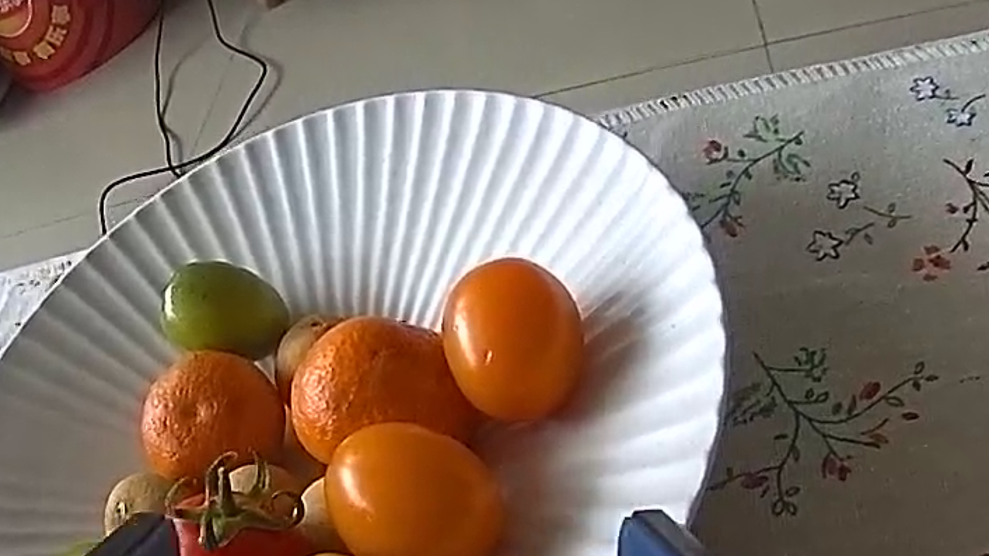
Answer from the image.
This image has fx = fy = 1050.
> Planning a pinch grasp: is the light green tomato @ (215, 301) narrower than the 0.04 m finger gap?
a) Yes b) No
a)
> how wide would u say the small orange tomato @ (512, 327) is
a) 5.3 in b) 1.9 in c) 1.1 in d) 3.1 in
c)
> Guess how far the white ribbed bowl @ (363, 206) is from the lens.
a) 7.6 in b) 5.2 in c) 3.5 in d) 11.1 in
d)
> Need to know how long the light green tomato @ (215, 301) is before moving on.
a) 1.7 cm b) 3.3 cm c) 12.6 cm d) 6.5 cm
b)
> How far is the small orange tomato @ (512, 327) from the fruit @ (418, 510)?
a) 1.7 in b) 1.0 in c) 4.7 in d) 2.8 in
a)
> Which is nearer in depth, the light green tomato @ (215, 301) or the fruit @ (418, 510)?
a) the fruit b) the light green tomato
a)
